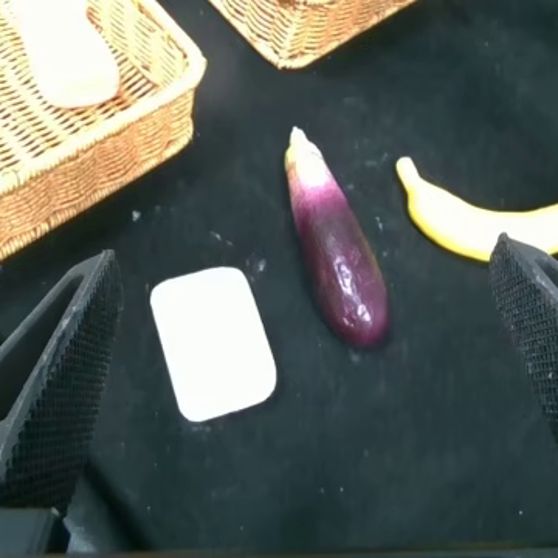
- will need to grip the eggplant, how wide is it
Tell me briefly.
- The real width of the eggplant is roughly 40 mm.
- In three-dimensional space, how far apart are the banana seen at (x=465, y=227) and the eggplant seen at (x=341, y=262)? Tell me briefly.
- Going straight from the banana seen at (x=465, y=227) to the eggplant seen at (x=341, y=262) covers 111 mm.
